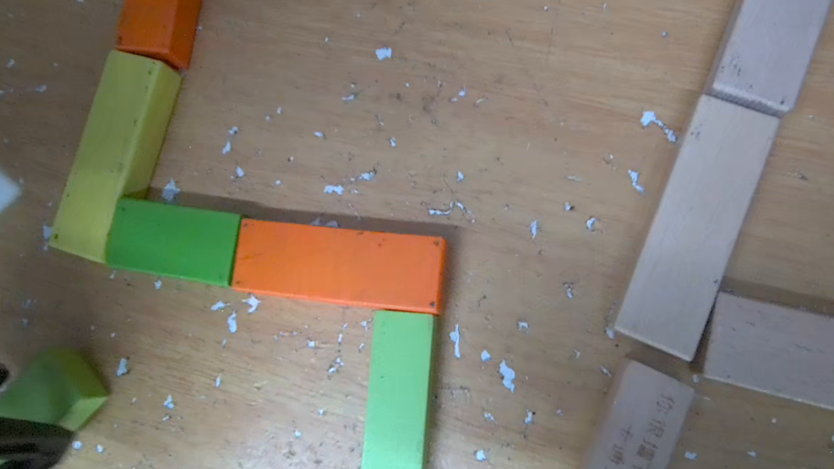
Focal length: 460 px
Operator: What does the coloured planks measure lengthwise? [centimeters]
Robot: 9.1
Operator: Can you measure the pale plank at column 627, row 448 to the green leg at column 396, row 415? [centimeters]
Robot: 8.6
